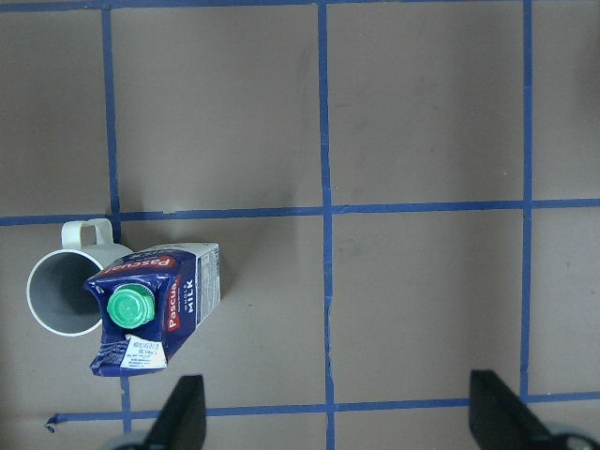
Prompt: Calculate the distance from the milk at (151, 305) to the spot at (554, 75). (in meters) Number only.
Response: 0.501

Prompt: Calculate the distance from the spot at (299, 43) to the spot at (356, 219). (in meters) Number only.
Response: 0.211

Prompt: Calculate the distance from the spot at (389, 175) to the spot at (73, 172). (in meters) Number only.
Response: 0.363

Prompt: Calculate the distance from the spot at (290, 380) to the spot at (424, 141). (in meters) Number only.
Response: 0.324

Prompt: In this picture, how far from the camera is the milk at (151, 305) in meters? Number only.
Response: 0.315

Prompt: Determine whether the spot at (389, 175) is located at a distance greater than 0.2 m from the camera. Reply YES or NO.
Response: YES

